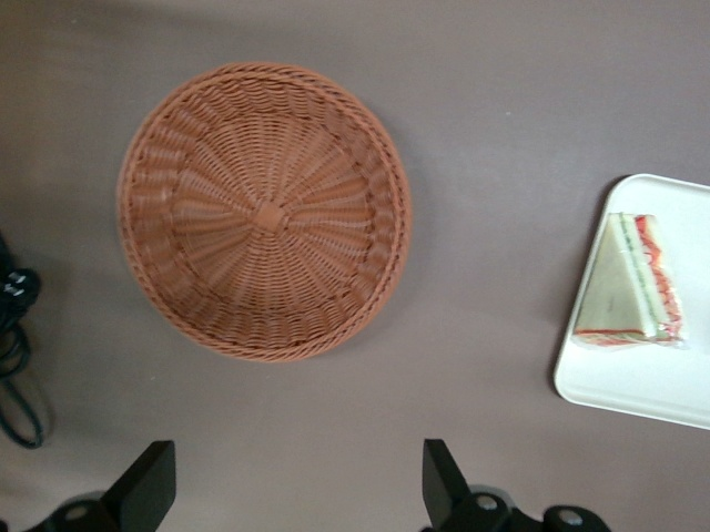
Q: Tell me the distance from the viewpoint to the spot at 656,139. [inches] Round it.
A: 18
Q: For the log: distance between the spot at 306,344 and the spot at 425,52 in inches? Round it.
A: 13
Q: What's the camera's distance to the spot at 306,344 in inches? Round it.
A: 18
